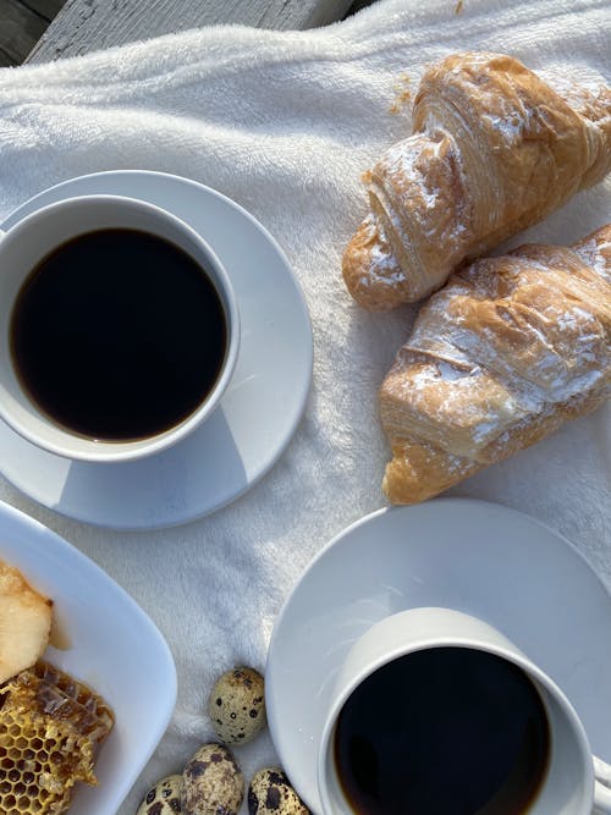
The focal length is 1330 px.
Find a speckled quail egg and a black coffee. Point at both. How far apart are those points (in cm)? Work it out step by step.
Speckled quail egg: at (237, 705), depth ≈ 53.4 cm
Black coffee: at (119, 334), depth ≈ 50.2 cm
Difference in the image plane ≈ 15.4 cm
Depth difference = 53.4 - 50.2 = 3.2 cm
Distance = √(difference in the image plane² + depth difference²) = √(15.4² + 3.2²) = 15.7 cm
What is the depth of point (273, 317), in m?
0.529
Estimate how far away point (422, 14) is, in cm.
55.2
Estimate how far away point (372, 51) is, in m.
0.554
